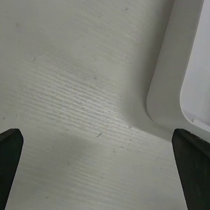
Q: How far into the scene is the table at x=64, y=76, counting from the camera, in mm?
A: 192 millimeters
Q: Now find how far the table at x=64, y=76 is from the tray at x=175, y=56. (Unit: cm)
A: 9.1 centimeters
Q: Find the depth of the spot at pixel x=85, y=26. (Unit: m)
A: 0.203 meters
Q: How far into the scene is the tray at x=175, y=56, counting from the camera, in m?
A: 0.210 meters
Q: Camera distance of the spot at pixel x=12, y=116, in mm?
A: 173 millimeters
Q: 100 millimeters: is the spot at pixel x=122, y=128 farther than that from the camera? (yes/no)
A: Yes
